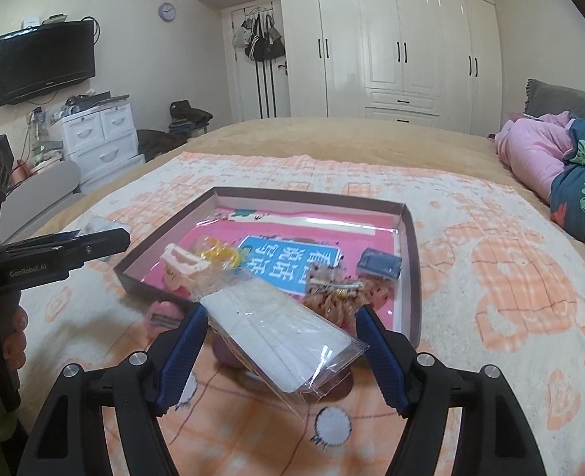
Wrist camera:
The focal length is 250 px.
Operator: Can you estimate how far the point near 380,262 is from the shallow dark box near 410,261 (centimeters)? Return JSON.
Robot: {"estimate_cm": 3.8}
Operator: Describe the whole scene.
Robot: A shallow dark-sided box holding several small colourful items sits on a bed with a patterned sheet, and black gripper jaws are in front of it with a pale item between them. Behind the bed are a white wardrobe, a white chest of drawers and a dark screen. Pink and dark blue fabric lies at the right.
Operator: Please compute the straight-line distance between the wardrobe near 387,46 and the point near 279,338. In centimeters, please. Return JSON.
Robot: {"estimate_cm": 275.6}
Operator: What's the depth to the point near 380,262 (centimeters)? Return JSON.
Robot: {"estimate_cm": 23.5}
Operator: Find the depth of point 99,126. In centimeters, please. Return JSON.
Robot: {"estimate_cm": 107.6}
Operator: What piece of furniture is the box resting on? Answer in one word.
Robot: Bed
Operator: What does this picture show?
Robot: A black gripper is over a patterned bed, with a pale, shiny item between its jaws and a shallow dark box of small things behind it.
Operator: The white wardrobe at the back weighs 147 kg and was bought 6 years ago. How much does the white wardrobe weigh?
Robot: The white wardrobe weighs 147 kg.
